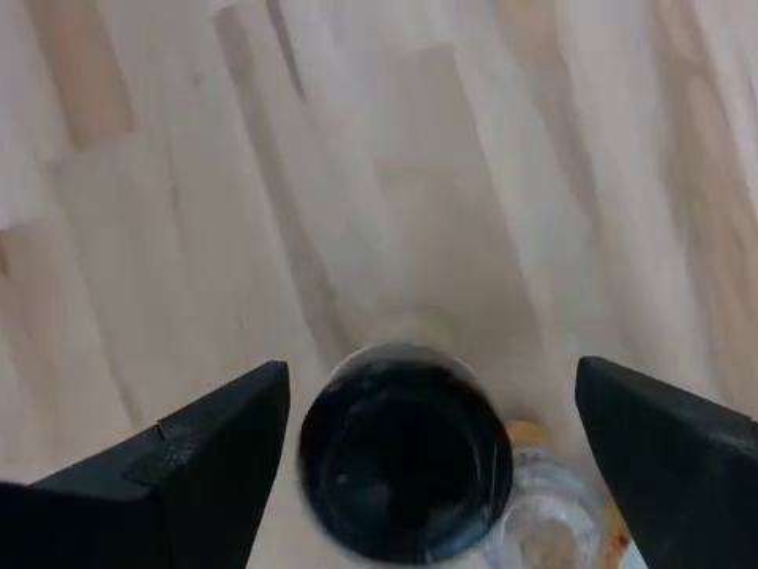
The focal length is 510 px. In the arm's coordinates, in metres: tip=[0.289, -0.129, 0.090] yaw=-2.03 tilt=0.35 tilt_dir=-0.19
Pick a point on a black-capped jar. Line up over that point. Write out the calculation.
Black-capped jar: at (406, 455)
Going straight down, the gripper lands at: (428, 378)
Gap right in the picture ≈ -0.004 m
Gap up in the picture ≈ -0.013 m
Picture right, in the arm's axes = (cos(yaw), sin(yaw)) = (cos(-2.03), sin(-2.03)) = (-0.443, -0.896)
Picture up, in the arm's axes = (-sin(yaw), cos(yaw)) = (0.896, -0.443)
Move = gap right × picture right + gap up × picture up = -0.004 × (-0.443, -0.896) + (-0.013) × (0.896, -0.443) = (-0.010, 0.009) m
Goal = tip + move = (0.289, -0.129) + (-0.010, 0.009) = (0.279, -0.120) m
Distance to move = √((-0.010)² + 0.009²) = 0.013 m
Lined up to begin with (within 0.02 m)? 0.013 < 0.02, so yes
